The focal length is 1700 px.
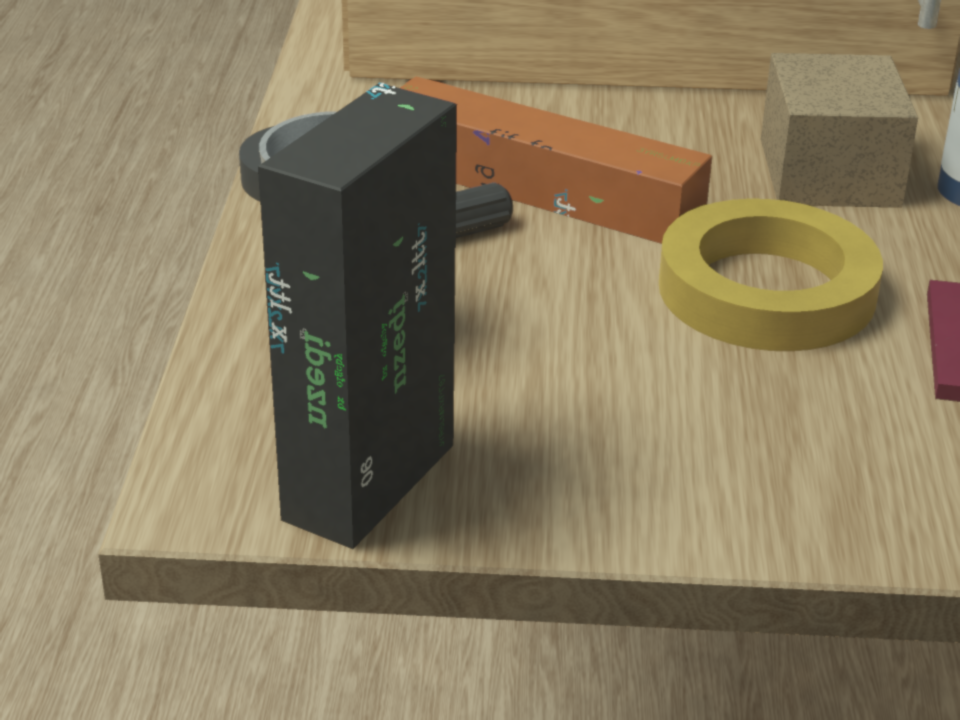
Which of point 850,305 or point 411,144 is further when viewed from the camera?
point 850,305

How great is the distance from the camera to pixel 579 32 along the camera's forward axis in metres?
1.082

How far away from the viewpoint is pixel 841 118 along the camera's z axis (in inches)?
37.26

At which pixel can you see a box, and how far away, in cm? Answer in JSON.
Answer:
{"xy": [838, 130], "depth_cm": 95.1}

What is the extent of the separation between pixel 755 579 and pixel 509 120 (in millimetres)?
361

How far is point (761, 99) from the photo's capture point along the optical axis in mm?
1094

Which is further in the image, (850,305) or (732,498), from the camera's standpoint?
(850,305)

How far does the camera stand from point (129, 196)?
2347 millimetres

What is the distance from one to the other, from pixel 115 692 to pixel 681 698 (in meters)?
0.526

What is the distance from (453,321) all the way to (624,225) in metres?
0.229

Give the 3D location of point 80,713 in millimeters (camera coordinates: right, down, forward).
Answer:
(-365, 323, 1552)

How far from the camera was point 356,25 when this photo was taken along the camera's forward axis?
1.084 metres

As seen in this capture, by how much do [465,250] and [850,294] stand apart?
0.211 metres

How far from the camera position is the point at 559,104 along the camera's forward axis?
1083 mm

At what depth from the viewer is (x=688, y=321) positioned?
0.871 m

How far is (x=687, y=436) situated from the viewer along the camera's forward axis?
0.795 m

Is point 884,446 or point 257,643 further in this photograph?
point 257,643

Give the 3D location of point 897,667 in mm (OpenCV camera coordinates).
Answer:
(398, 293, 1619)
